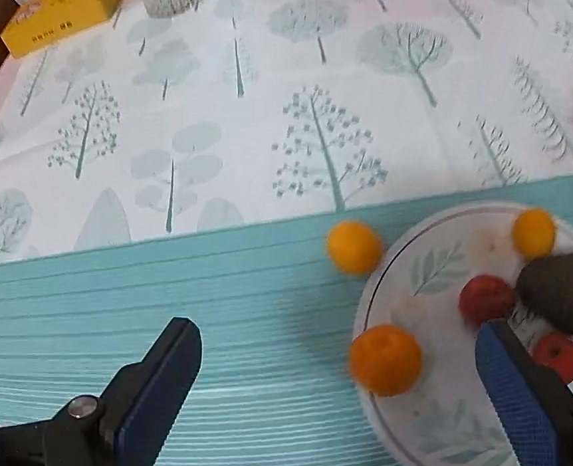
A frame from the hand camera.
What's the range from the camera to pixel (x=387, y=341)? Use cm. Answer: 20.7 cm
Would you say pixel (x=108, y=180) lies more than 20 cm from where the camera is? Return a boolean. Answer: true
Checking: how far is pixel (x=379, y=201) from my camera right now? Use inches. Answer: 11.1 in
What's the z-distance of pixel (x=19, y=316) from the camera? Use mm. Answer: 283 mm
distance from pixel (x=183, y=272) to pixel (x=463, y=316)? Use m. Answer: 0.187 m
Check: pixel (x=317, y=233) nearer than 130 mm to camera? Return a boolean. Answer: false
